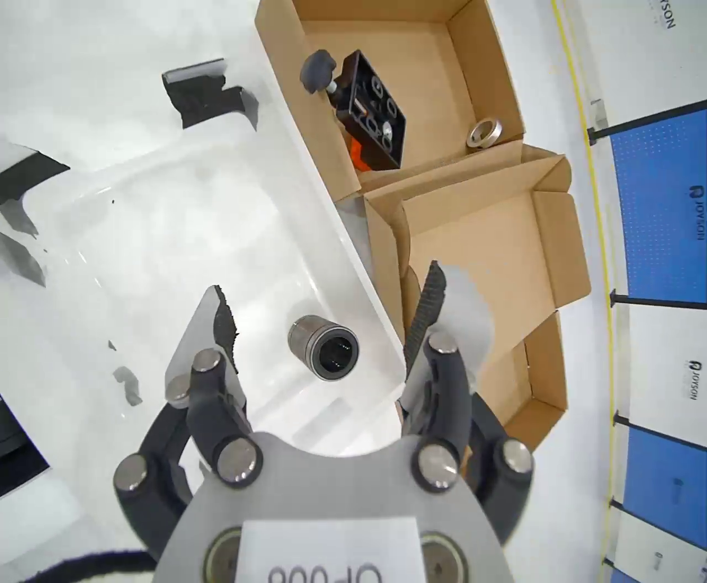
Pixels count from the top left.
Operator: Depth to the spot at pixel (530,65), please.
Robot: 148.8 centimeters or so.
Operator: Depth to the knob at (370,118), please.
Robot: 25.1 centimeters or so.
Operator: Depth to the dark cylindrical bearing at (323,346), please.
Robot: 24.0 centimeters or so.
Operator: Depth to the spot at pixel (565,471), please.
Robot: 191.8 centimeters or so.
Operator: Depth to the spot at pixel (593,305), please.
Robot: 192.6 centimeters or so.
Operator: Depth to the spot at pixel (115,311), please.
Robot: 22.4 centimeters or so.
